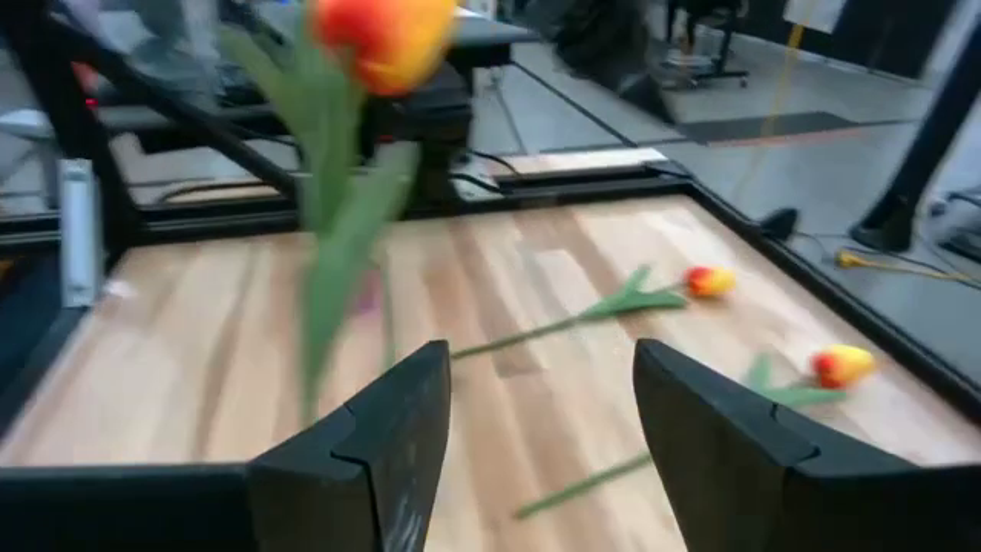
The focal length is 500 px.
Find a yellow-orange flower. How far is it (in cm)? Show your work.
Location: (843, 362)
Edge pixels: (816, 377), (868, 351)
Apparent span = sqrt((868 - 816)**2 + (377 - 351)**2) = 58 px
Real span ~ 4.7 cm
Depth = focal length * real span / apparent span = 500 * 4.7 / 58 = 40.5 cm
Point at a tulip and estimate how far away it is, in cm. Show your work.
Location: (710, 281)
Edge pixels: (684, 282), (733, 282)
Apparent span = 733 - 684 = 49 px
Real span ~ 5.0 cm
Depth = focal length * real span / apparent span = 500 * 5.0 / 49 = 51.0 cm
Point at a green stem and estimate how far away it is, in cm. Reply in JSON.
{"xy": [629, 466], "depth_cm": 35.4}
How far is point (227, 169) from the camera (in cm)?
72.3
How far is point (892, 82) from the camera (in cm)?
493.3
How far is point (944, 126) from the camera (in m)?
2.037
